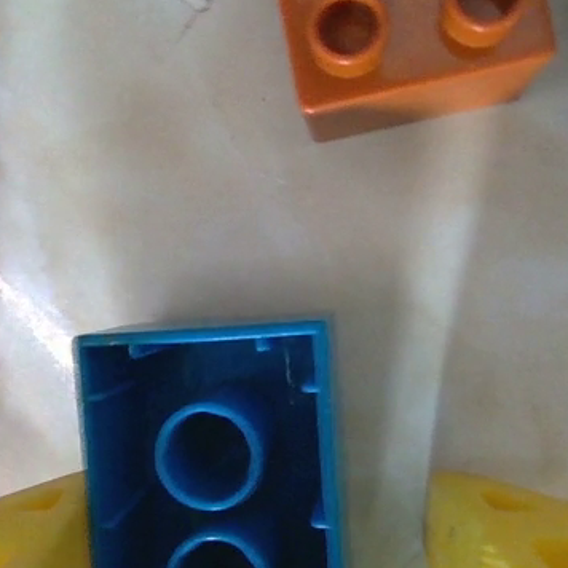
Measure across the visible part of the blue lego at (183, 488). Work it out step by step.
Real size ≈ 3.3 cm
Opposite edges: (90, 494), (340, 479)
Size in pixels = sqrt((340 - 90)^2 + (494 - 479)^2) = 250 px
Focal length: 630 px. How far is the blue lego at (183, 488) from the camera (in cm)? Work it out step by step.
Distance = focal length * real size / size in pixels = 630 * 3.3 / 250 = 8.3 cm
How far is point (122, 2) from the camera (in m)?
0.102
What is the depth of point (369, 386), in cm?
9.6
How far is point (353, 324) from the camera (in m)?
0.096
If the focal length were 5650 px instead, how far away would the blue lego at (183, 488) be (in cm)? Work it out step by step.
Distance = focal length * real size / size in pixels = 5650 * 3.3 / 250 = 74.6 cm
